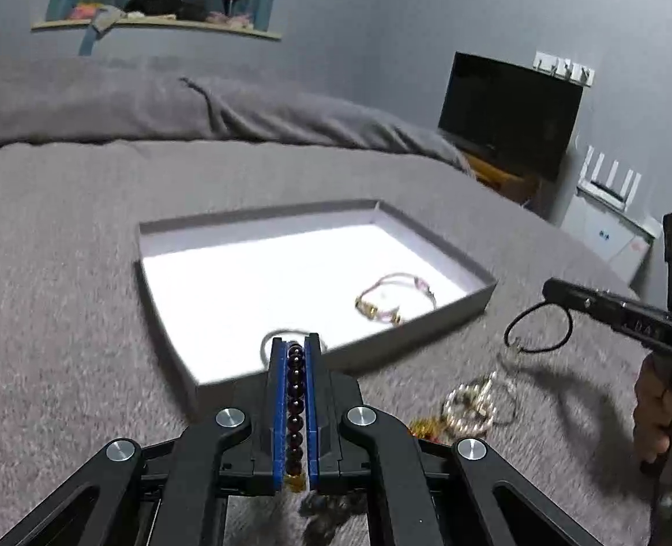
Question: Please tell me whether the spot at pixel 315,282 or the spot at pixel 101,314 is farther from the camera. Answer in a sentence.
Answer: It would be the spot at pixel 315,282.

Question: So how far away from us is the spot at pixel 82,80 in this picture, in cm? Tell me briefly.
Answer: 58.1 cm, roughly.

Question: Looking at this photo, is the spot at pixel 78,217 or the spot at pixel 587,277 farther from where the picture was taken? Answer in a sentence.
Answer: The spot at pixel 587,277 is deeper.

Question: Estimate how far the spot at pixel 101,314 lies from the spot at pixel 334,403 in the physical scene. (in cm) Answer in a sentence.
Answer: They're about 22.4 cm apart.

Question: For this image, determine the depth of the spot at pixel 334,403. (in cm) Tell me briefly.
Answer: Close to 8.9 cm.

